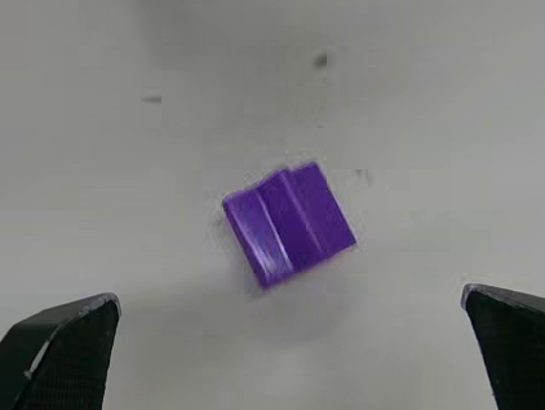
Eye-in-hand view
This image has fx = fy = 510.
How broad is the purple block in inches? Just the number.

1.2

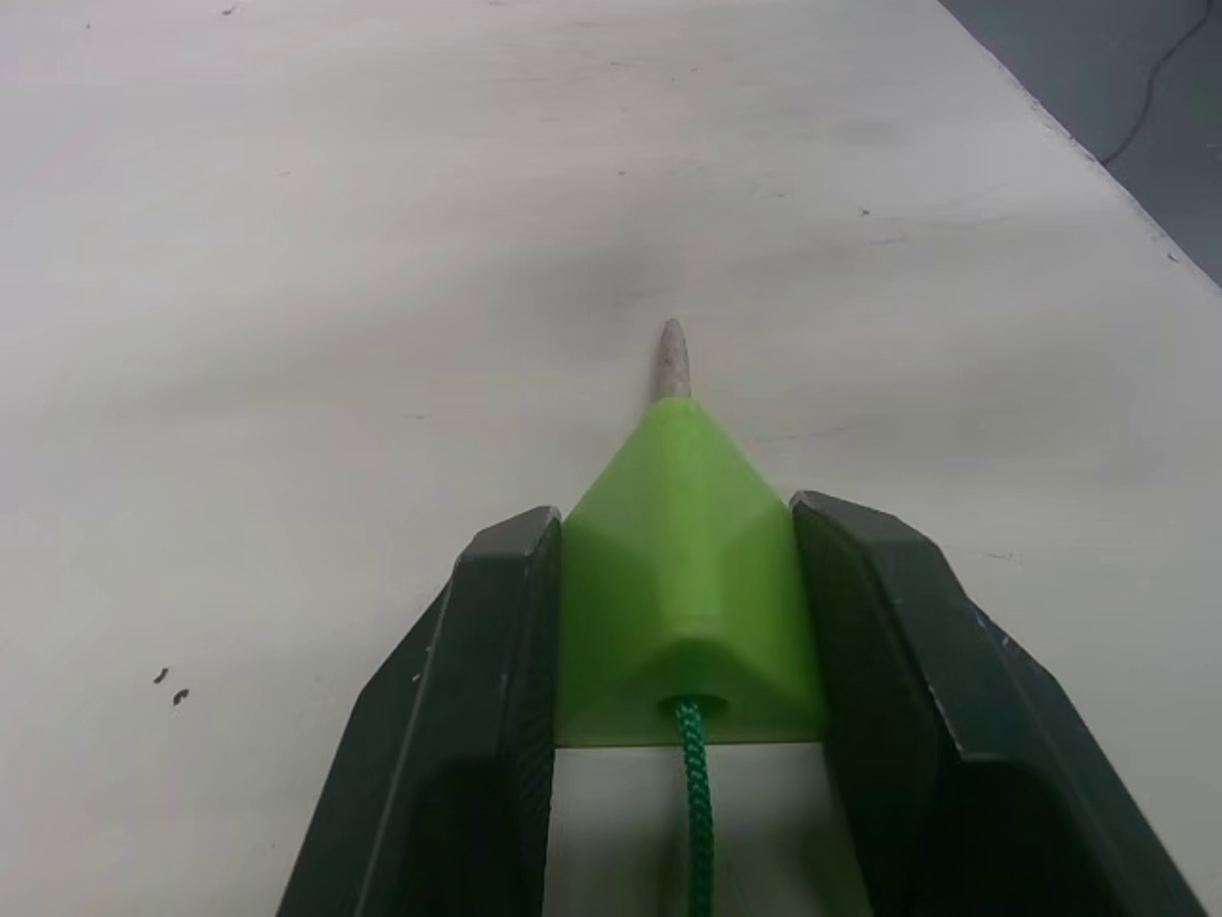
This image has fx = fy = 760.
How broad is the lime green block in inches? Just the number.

1.1

